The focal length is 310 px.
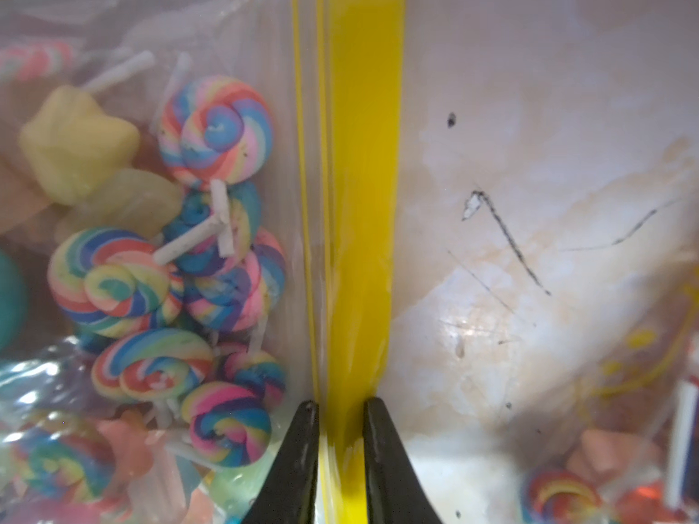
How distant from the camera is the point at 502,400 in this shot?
9.6 centimetres

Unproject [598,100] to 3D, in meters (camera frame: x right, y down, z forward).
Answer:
(0.058, -0.036, 0.073)

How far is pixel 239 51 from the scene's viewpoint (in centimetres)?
7.0

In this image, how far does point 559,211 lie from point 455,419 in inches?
2.52

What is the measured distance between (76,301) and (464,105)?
102mm

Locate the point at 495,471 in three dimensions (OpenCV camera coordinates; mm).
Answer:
(47, 63, 104)

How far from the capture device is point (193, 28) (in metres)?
0.069

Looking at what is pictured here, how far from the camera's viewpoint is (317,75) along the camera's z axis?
0.236ft

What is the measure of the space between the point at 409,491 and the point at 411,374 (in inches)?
1.28

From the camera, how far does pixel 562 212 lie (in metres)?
0.081

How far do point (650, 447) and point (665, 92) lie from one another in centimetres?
8.0

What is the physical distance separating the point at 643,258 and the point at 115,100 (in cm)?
14.0

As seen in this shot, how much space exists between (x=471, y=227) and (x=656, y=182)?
4.5 cm

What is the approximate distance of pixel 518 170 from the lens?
7.8 centimetres

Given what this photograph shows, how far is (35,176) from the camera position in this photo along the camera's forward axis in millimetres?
71

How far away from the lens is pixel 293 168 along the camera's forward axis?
7.7cm

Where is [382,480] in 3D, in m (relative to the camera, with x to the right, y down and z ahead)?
(0.007, 0.045, 0.070)

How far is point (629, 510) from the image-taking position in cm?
8.2
